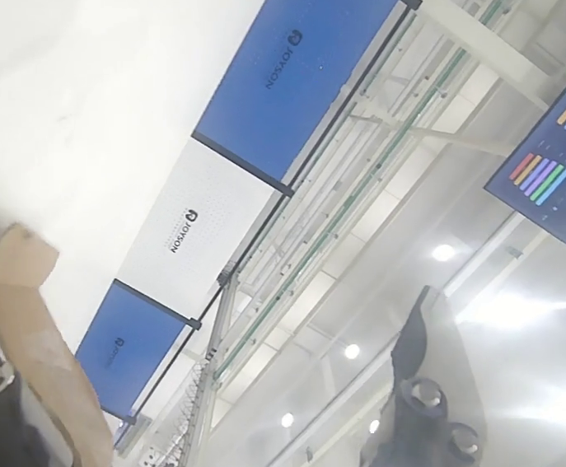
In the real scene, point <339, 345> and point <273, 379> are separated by 1.22 m, point to point.
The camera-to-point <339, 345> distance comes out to 5.38 m.
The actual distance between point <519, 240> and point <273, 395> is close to 3.77 m.
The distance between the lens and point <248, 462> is 5.57 m.
